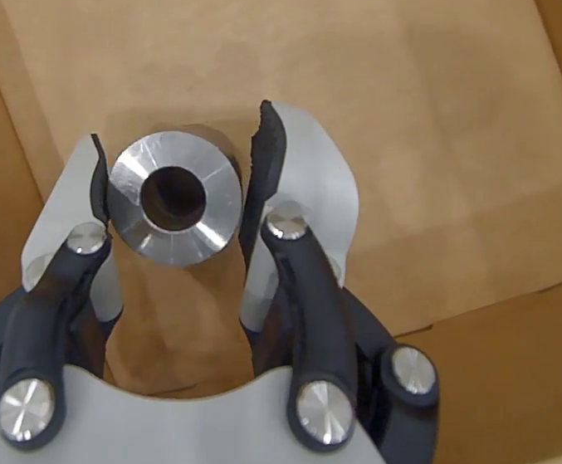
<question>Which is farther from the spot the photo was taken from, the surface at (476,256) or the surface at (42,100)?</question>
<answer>the surface at (476,256)</answer>
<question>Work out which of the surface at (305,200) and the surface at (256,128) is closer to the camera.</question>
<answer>the surface at (305,200)</answer>
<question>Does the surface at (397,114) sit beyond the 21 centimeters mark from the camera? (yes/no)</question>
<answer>no</answer>
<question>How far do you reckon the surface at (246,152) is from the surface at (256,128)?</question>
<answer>1.0 centimeters</answer>
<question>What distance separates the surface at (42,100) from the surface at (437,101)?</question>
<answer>15.3 centimeters</answer>
